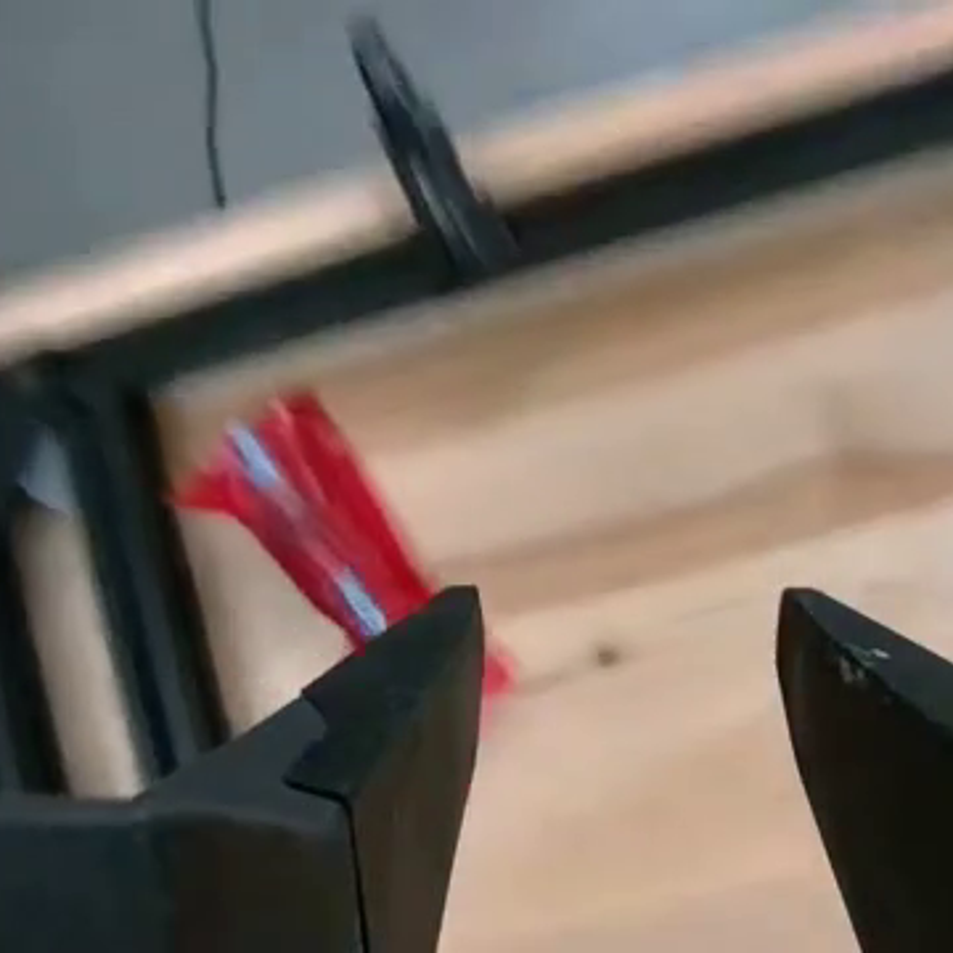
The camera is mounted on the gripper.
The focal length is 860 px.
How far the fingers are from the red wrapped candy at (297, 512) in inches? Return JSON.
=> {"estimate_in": 6.2}
